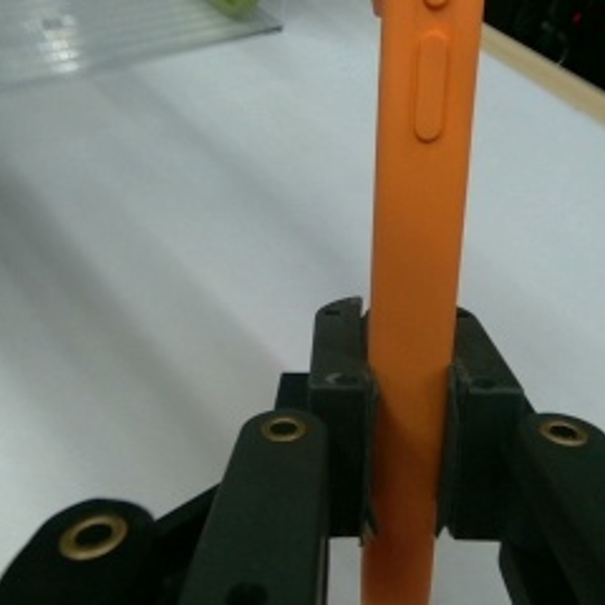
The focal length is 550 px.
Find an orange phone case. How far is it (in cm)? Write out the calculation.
Position in the image: (422, 228)
Opposite edges: (371, 301), (454, 303)
Apparent span = √((454 - 371)² + (303 - 301)²) = 83 px
Physical span ≈ 1.1 cm
Depth = focal length · physical span / apparent span = 550 · 1.1 / 83 = 7.3 cm
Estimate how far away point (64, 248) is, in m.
0.20
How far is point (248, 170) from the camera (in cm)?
24.6
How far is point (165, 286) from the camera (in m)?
0.20
